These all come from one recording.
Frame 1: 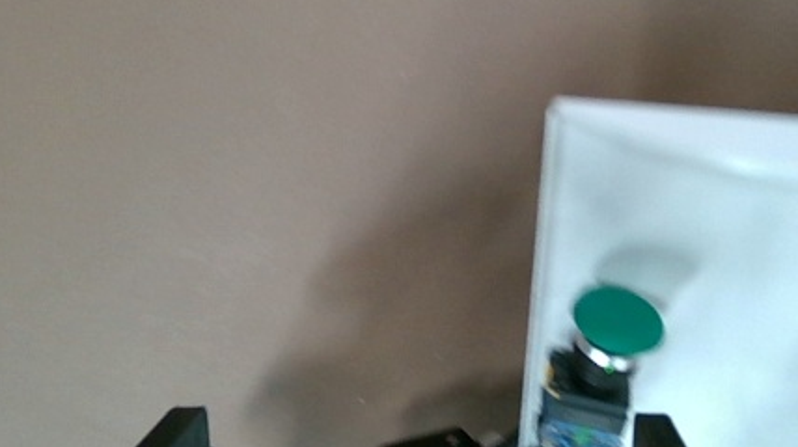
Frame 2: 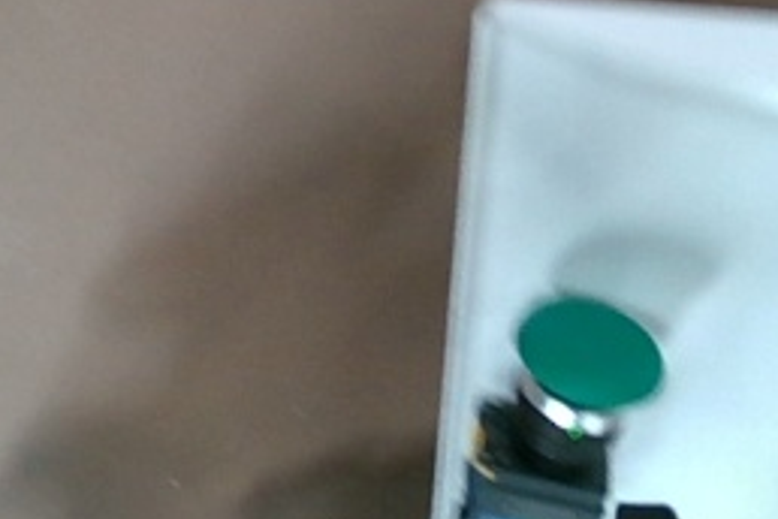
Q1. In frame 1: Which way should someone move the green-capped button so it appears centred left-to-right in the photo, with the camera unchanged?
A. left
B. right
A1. A.

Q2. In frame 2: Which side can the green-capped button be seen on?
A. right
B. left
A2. A.

